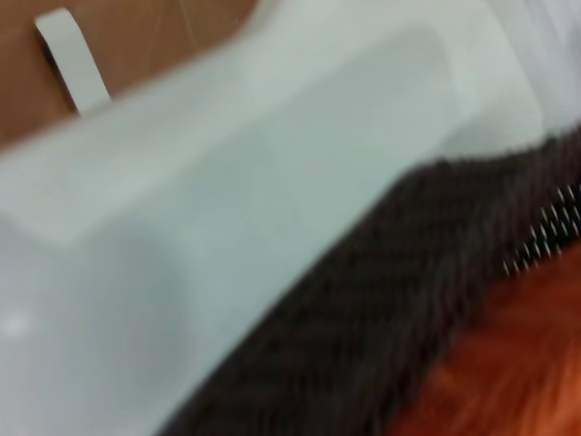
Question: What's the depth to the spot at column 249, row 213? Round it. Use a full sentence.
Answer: From where the picture was taken, the spot at column 249, row 213 is about 0.29 m away.

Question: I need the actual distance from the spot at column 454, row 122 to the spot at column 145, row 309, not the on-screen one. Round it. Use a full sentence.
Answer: The spot at column 454, row 122 and the spot at column 145, row 309 sit about 0.23 m from each other.

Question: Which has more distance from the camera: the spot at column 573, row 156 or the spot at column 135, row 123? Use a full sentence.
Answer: In this photo, of the spot at column 135, row 123 and the spot at column 573, row 156, the more distant one is the spot at column 573, row 156.

